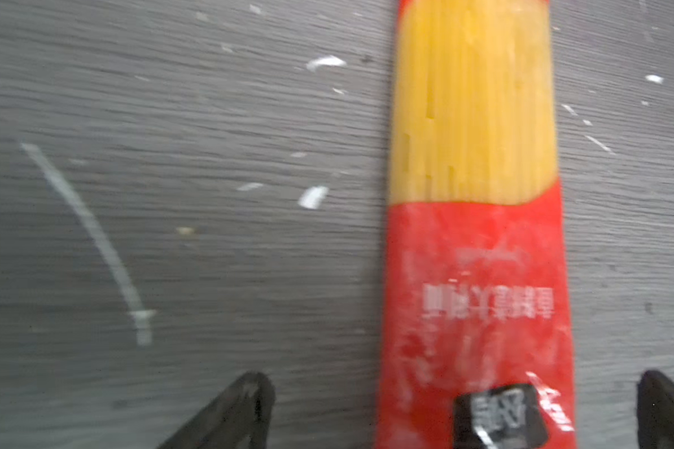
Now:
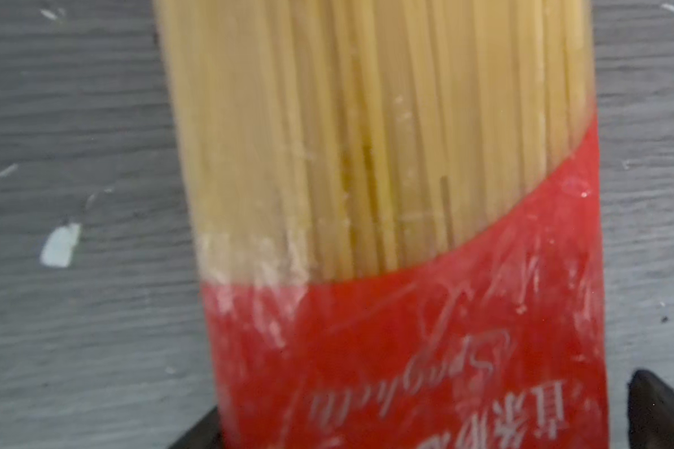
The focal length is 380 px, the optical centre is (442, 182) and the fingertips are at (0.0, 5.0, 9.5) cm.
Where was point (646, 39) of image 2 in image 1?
[581, 148]
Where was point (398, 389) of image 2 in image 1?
[491, 255]
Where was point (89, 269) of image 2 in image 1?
[324, 212]
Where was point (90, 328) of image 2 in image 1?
[316, 246]
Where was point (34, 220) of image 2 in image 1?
[303, 181]
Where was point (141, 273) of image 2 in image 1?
[351, 219]
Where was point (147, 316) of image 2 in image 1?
[349, 243]
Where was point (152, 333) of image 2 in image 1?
[349, 254]
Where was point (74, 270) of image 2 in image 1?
[317, 211]
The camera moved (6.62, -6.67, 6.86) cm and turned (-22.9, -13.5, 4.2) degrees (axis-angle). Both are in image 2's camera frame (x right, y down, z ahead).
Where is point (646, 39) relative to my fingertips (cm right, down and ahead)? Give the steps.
Same point in image 1: (581, 148)
Lens distortion: small
Corrected for the turn = (581, 148) rotated by (22.9, 13.5, -4.2) degrees = (716, -57)
Disparity in y = -57 - 39 = -96 px
Pixels from centre = -57 - 182 = -239 px
Depth = (focal length · move down - pixels from centre · move ahead) / disparity = (380 · (-6.67) - (-239) · 6.86) / (-96) = (-2534.6 - (-1639.54)) / (-96) = -895.06 / (-96) = 9.3 cm
Right of the camera ≈ 5.0 cm
Down from the camera ≈ -3.3 cm
From the fingertips = (right, down, depth) - fingertips = (5.0, -3.3, 9.3) - (0.0, 5.0, 9.5) = (5.0, -8.3, -0.2) cm
Between the fingers? no
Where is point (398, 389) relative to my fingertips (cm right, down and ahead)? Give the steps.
Same point in image 1: (491, 255)
Lens distortion: small
Corrected for the turn = (491, 255) rotated by (22.9, 13.5, -4.2) degrees = (588, 93)
Disparity in y = 93 - 389 = -296 px
Pixels from centre = 93 - 182 = -89 px
Depth = (focal length · move down - pixels from centre · move ahead) / disparity = (380 · (-6.67) - (-89) · 6.86) / (-296) = (-2534.6 - (-610.54)) / (-296) = -1924.06 / (-296) = 6.5 cm
Right of the camera ≈ -0.8 cm
Down from the camera ≈ 3.3 cm
From the fingertips = (right, down, depth) - fingertips = (-0.8, 3.3, 6.5) - (0.0, 5.0, 9.5) = (-0.8, -1.7, -3.0) cm
Between the fingers? no
